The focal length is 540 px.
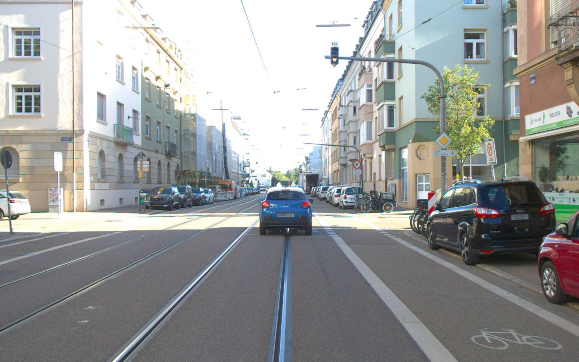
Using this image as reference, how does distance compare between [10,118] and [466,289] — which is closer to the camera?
[466,289]

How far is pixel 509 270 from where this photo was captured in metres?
10.1

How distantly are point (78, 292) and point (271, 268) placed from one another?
3.45m

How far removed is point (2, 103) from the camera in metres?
33.0

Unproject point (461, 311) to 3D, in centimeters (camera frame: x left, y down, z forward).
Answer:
(-218, 158, 685)

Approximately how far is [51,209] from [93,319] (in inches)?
1123

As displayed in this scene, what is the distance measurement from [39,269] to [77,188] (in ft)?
77.2

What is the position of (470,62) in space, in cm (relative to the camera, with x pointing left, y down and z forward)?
(-1101, -685, 3285)

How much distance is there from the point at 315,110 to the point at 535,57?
37417 mm

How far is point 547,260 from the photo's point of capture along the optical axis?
25.7 feet

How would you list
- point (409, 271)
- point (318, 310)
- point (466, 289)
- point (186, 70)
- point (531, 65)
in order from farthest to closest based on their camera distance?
point (186, 70), point (531, 65), point (409, 271), point (466, 289), point (318, 310)

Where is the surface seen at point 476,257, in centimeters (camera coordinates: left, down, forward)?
(-380, 147, 1096)

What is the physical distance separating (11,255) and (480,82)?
91.6ft

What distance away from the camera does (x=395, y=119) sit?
39316 mm

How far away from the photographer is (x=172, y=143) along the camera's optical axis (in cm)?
5748

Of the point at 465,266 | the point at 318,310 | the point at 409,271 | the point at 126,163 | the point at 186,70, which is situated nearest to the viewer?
the point at 318,310

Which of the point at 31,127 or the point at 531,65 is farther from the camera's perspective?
the point at 31,127

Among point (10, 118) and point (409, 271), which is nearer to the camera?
point (409, 271)

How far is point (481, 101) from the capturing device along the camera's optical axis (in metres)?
33.3

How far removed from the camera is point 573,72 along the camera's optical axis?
12.6 metres

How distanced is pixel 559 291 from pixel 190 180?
56.0 m

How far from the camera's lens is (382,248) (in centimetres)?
1415

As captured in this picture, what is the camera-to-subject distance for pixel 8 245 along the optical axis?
52.4ft
